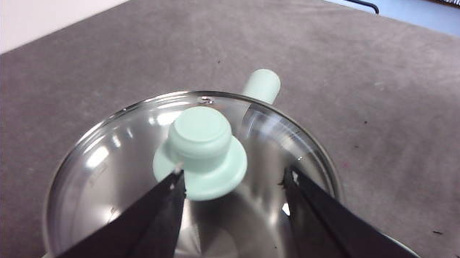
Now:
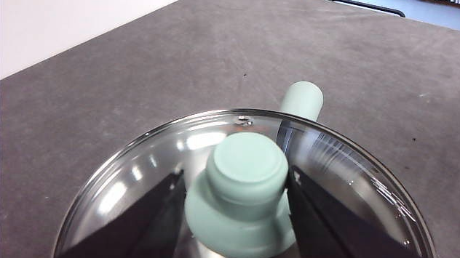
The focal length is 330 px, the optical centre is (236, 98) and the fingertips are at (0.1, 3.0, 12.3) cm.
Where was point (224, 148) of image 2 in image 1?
[182, 117]
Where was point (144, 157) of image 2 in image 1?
[122, 129]
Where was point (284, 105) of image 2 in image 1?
[245, 89]
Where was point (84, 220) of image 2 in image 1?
[71, 175]
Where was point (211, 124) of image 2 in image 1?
[178, 103]
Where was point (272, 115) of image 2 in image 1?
[229, 96]
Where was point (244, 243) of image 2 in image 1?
[199, 187]
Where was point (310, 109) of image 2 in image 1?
[268, 93]
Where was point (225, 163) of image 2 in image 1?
[183, 128]
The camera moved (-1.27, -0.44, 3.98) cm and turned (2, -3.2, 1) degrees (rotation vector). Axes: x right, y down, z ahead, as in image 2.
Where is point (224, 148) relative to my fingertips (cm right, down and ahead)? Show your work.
In image 1: (182, 117)
Lens distortion: small
Corrected for the turn = (182, 117) rotated by (-2, 3.2, -1) degrees = (201, 129)
Parallax in x = 201 − 224 = -23 px
Pixels from centre = 201 − 236 = -35 px
Depth = (focal length × move right − pixels from centre × move ahead) ÷ parallax = (330 × (-1.27) − (-35) × 3.98) ÷ (-23) = (-419.1 − (-139.3)) ÷ (-23) = -279.8 ÷ (-23) = 12.2 cm
Right of the camera = (x − centre x) × depth ÷ focal length = (224 − 236) × 12.2 ÷ 330 = -0.4 cm
Down from the camera = (y − centre y) × depth ÷ focal length = (148 − 98) × 12.2 ÷ 330 = 1.8 cm
Offset = (right, down, depth) − fingertips = (-0.4, 1.8, 12.2) − (0.1, 3.0, 12.3) = (-0.5, -1.2, -0.1) cm
Between the fingers? maybe
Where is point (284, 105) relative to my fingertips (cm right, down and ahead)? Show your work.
In image 1: (245, 89)
Lens distortion: small
Corrected for the turn = (245, 89) rotated by (-2, 3.2, -1) degrees = (263, 100)
Parallax in x = 263 − 284 = -21 px
Pixels from centre = 263 − 236 = 27 px
Depth = (focal length × move right − pixels from centre × move ahead) ÷ parallax = (330 × (-1.27) − 27 × 3.98) ÷ (-21) = (-419.1 − 107.46) ÷ (-21) = -526.56 ÷ (-21) = 25.1 cm
Right of the camera = (x − centre x) × depth ÷ focal length = (284 − 236) × 25.1 ÷ 330 = 3.7 cm
Down from the camera = (y − centre y) × depth ÷ focal length = (105 − 98) × 25.1 ÷ 330 = 0.5 cm
Offset = (right, down, depth) − fingertips = (3.7, 0.5, 25.1) − (0.1, 3.0, 12.3) = (3.6, -2.5, 12.8) cm
Between the fingers? no
